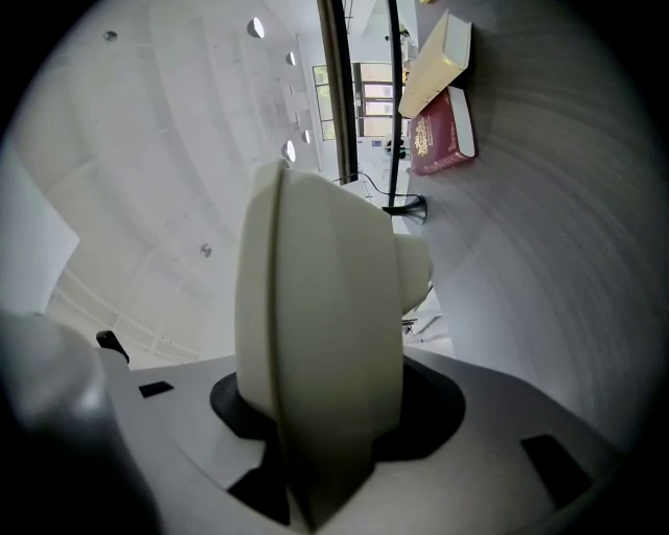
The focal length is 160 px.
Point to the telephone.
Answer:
(315, 345)

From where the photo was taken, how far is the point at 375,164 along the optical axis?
21.609 feet

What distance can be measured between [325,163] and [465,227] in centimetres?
784.9

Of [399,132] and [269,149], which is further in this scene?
[269,149]

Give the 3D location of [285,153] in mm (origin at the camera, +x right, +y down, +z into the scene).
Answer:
(-1136, -2681, 3060)

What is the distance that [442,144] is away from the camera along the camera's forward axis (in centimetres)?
23.4

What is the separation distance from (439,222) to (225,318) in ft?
10.469

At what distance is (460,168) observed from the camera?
24.4 centimetres

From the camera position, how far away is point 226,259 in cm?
303.3

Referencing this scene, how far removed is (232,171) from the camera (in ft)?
9.754

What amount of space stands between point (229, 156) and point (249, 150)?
0.780 metres

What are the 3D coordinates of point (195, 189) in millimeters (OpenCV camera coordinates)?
(-2570, -1475, 2161)

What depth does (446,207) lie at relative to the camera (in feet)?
1.077

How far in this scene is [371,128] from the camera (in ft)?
18.484

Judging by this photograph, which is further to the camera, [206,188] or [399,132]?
[206,188]

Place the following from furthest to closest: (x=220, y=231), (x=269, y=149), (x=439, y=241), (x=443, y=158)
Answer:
(x=269, y=149) > (x=220, y=231) > (x=439, y=241) > (x=443, y=158)

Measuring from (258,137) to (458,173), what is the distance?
5422mm

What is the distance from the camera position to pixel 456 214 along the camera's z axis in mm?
295
